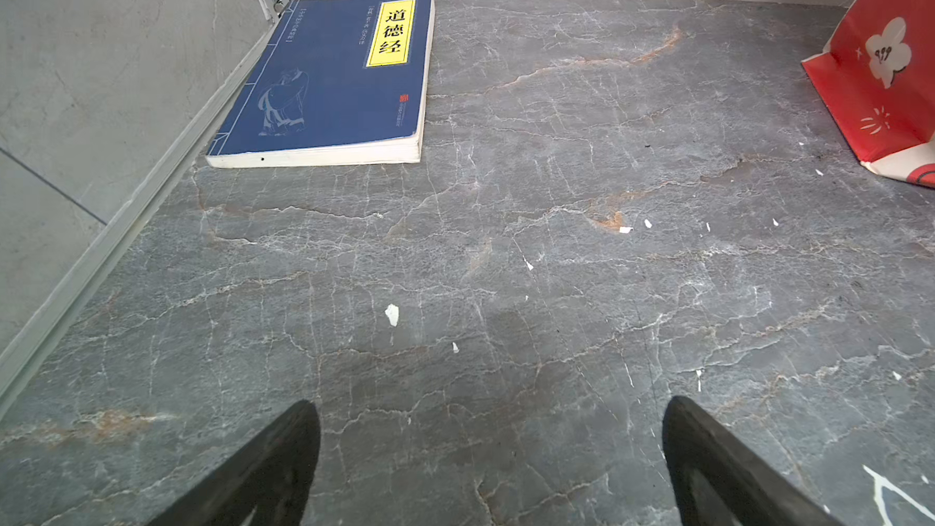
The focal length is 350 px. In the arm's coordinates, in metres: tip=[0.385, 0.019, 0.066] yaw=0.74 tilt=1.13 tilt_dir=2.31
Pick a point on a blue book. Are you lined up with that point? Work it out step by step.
Blue book: at (330, 104)
Where the gripper would land if lowered straight down: (489, 457)
Error right in the picture ≈ -0.105 m
Error up in the picture ≈ 0.185 m
Picture right, in the arm's axes = (cos(yaw), sin(yaw)) = (cos(0.74), sin(0.74)) = (0.738, 0.674)
Picture up, in the arm's axes = (-sin(yaw), cos(yaw)) = (-0.674, 0.738)
Move = error right · picture right + error up · picture up = -0.105 · (0.738, 0.674) + 0.185 · (-0.674, 0.738) = (-0.202, 0.066) m
Goal = tip + move = (0.385, 0.019) + (-0.202, 0.066) = (0.183, 0.085) m
Distance to move = √((-0.202)² + 0.066²) = 0.213 m
Lined up (within 0.02 m)? 0.213 ≥ 0.02, so no
